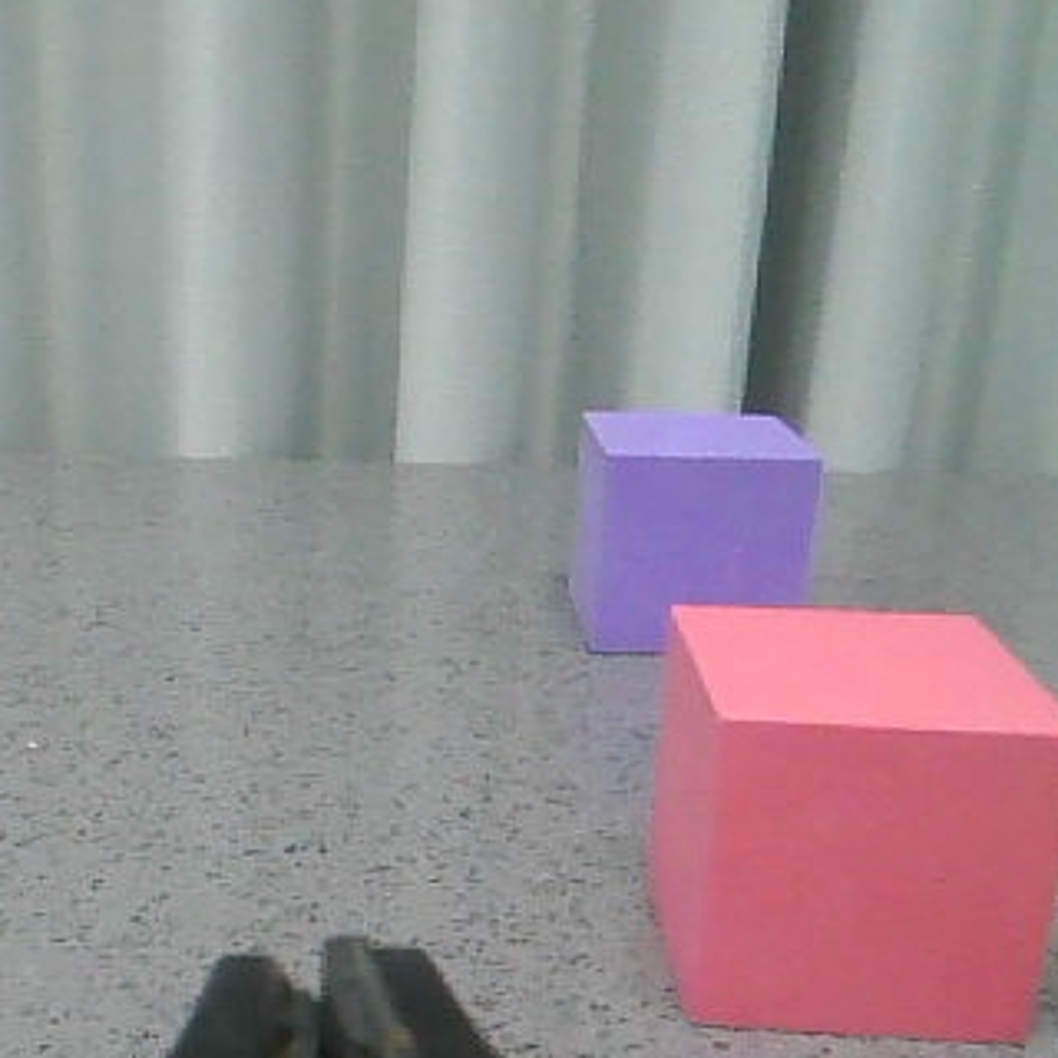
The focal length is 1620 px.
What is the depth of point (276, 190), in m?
0.660
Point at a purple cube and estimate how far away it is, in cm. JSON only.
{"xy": [695, 497], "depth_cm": 45.3}
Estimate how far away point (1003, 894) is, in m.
0.276
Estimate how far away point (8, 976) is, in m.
0.302
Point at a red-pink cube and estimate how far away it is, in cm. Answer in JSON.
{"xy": [864, 765], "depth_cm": 27.0}
